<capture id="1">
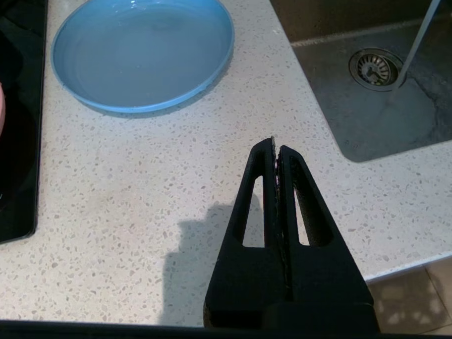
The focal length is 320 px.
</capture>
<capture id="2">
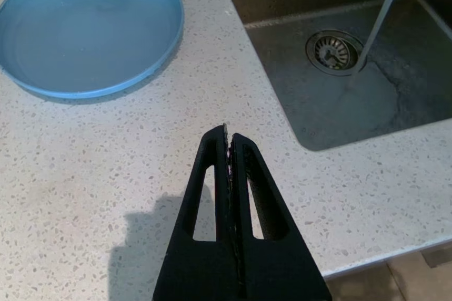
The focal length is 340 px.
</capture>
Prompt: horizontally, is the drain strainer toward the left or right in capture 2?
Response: Right

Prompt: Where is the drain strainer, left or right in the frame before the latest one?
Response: Right

